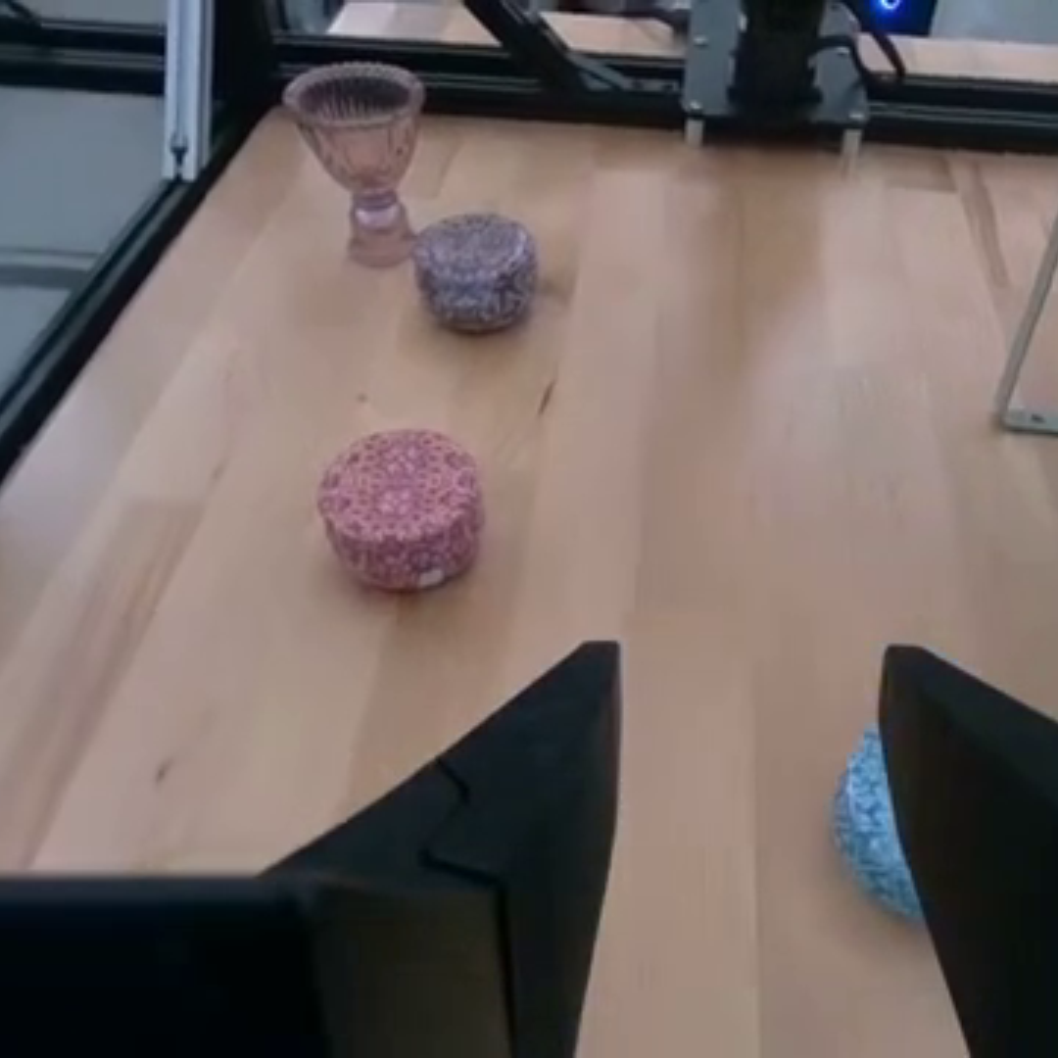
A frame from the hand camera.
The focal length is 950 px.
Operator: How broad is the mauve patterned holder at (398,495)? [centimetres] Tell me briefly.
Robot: Around 5.9 cm across.
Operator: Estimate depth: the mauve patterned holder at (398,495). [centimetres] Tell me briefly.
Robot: Somewhere near 36.8 cm.
